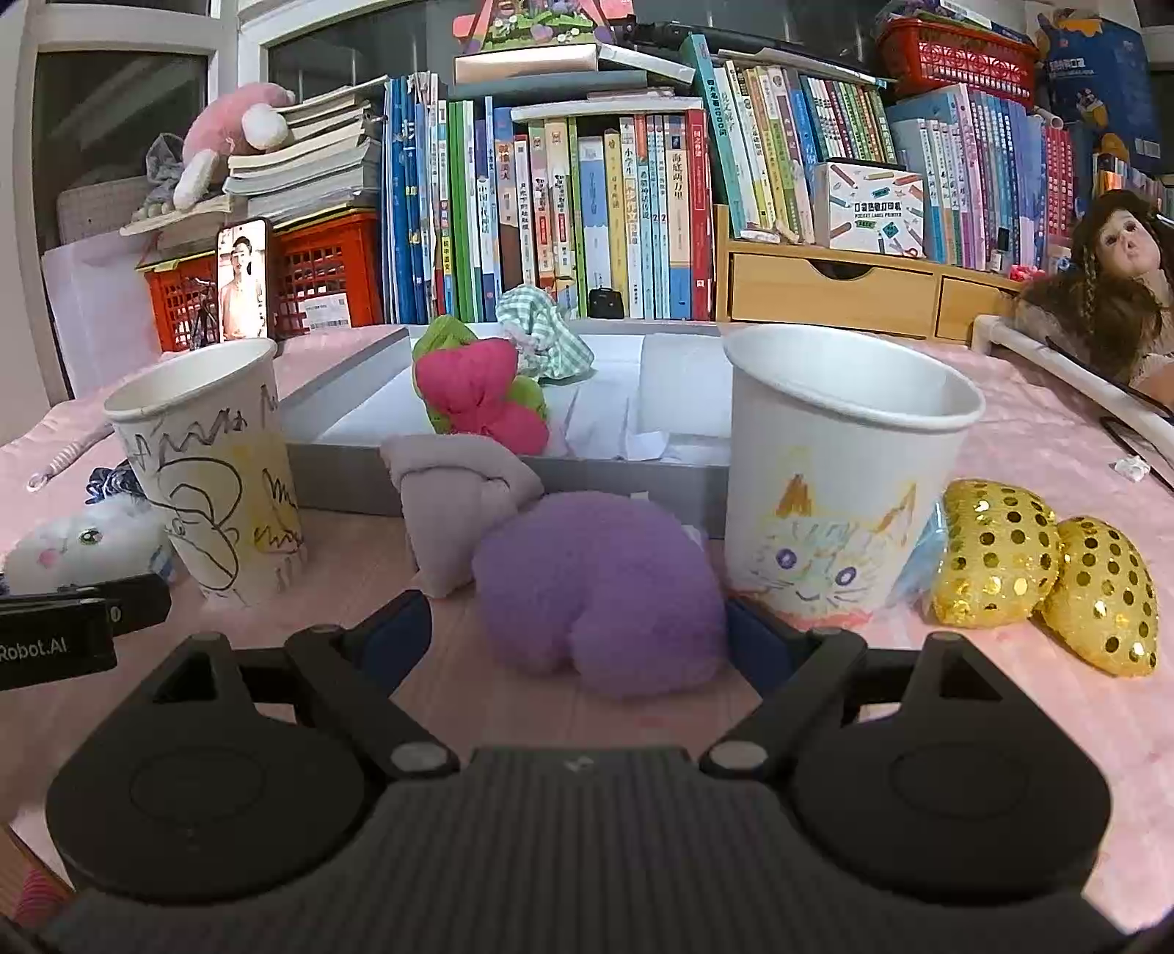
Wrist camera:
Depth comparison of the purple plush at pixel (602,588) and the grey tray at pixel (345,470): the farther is the grey tray.
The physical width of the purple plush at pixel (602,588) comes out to 6.9 cm.
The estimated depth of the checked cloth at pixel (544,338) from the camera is 34.4 cm.
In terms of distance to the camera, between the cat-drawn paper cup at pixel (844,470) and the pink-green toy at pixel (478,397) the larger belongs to the pink-green toy.
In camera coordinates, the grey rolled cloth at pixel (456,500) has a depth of 16.5 cm.
